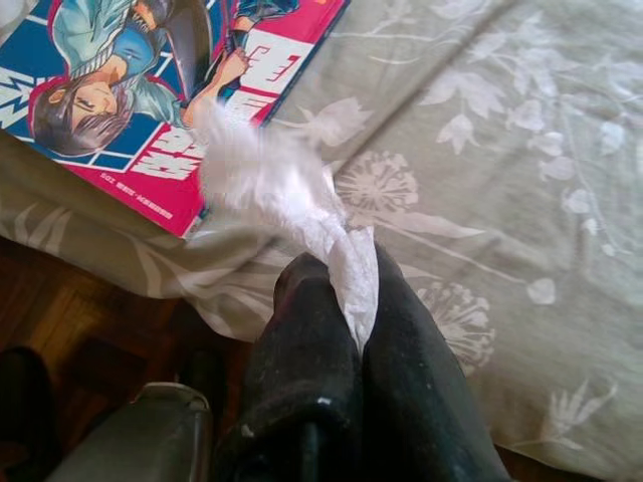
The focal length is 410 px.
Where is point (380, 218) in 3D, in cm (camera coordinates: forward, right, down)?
(28.7, 4.4, -1.3)

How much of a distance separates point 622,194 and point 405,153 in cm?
19.0

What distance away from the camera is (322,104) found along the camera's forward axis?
284 millimetres

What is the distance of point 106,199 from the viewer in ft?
0.839

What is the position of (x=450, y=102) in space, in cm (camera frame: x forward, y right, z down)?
(30.2, 10.0, -10.1)

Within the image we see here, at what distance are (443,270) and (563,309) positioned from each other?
4.11 inches

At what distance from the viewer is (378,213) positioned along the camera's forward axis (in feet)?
0.941

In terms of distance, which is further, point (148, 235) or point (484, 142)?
point (484, 142)

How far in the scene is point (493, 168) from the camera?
305 millimetres

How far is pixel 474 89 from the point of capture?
307mm

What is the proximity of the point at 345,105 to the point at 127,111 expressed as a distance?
0.143m

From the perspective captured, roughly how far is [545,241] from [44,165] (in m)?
0.353

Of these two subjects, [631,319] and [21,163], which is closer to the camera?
[21,163]

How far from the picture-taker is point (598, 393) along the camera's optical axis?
0.319m

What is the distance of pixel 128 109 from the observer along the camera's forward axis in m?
0.247

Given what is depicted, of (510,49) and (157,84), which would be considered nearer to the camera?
(157,84)

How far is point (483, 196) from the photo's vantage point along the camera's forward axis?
30.2cm
